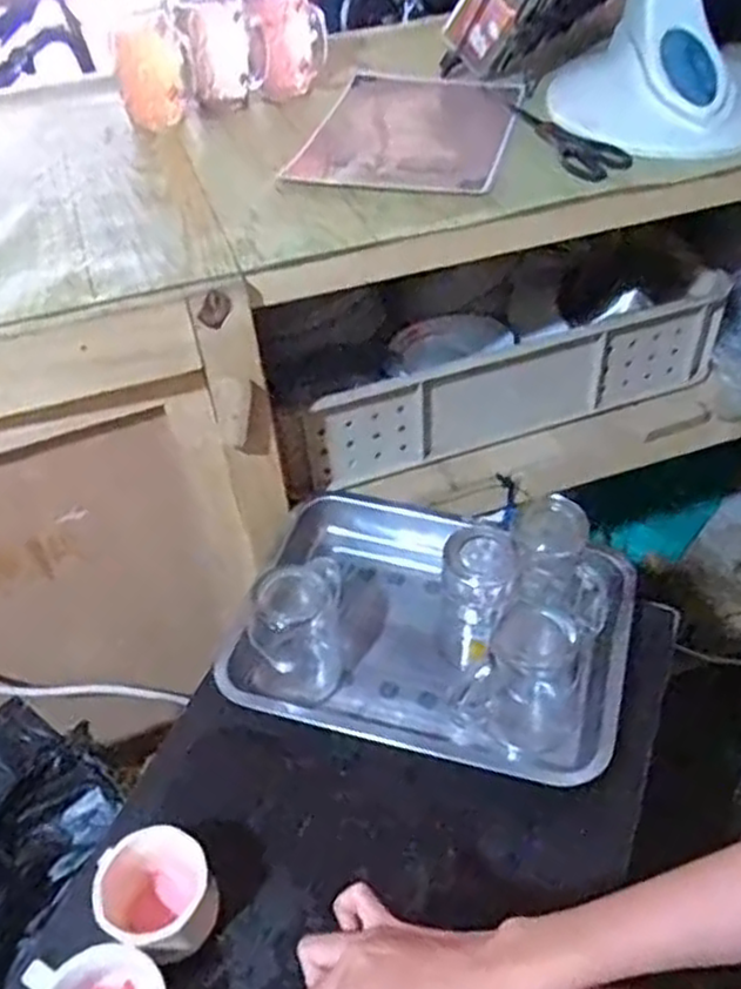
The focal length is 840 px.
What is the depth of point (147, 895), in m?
0.57
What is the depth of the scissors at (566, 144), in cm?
91.2
